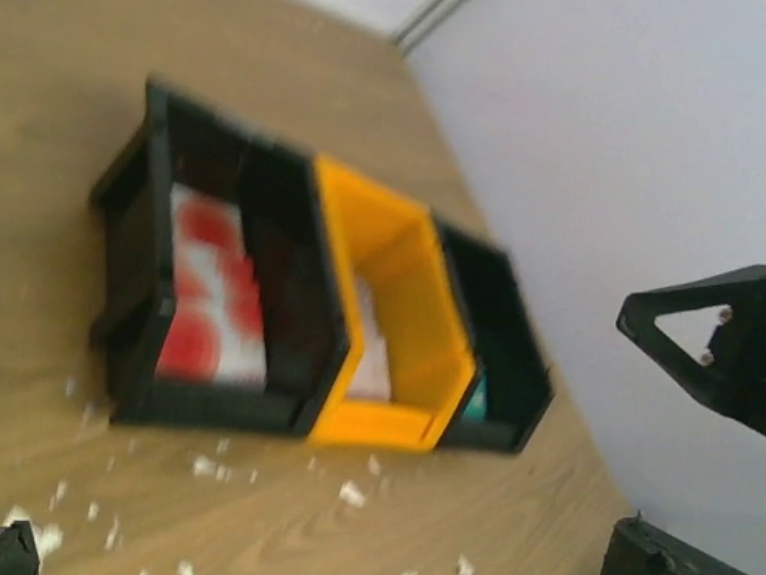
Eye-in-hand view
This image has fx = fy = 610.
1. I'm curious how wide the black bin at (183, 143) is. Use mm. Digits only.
127
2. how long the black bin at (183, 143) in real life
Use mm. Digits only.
178
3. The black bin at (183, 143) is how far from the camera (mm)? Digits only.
357
